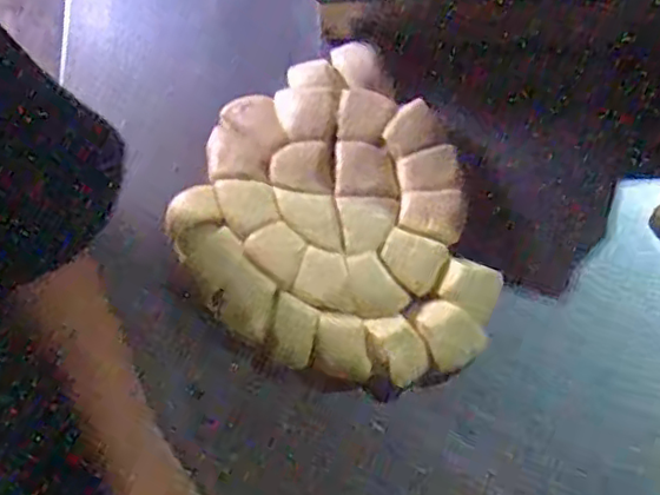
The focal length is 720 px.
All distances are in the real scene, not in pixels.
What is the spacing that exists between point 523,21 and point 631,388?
272 millimetres

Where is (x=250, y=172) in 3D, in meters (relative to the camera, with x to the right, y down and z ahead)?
(-0.059, -0.055, 0.532)

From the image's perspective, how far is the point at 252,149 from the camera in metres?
0.539

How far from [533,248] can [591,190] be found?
0.070 metres

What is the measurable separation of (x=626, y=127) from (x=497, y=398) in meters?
0.270

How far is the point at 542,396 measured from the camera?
50.2 cm

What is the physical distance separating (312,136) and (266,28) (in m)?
0.110

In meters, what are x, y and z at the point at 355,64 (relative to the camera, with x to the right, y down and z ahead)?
(0.020, -0.144, 0.563)

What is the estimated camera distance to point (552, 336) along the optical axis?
0.516 m

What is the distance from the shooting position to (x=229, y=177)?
53.6 cm

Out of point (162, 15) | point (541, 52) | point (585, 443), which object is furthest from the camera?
point (162, 15)

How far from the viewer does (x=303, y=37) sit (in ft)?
1.855

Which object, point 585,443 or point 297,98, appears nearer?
point 585,443

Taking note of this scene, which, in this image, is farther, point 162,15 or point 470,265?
point 162,15

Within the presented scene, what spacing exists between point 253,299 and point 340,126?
5.64 inches

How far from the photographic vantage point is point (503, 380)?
0.502 metres

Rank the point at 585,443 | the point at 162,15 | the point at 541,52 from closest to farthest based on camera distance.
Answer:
the point at 585,443 → the point at 541,52 → the point at 162,15

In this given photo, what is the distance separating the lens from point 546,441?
19.47 inches

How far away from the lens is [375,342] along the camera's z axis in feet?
1.644

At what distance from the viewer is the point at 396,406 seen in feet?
1.634

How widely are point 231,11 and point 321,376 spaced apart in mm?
305

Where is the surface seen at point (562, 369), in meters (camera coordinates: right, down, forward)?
(0.164, 0.086, 0.510)

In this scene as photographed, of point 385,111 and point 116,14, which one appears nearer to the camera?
point 385,111
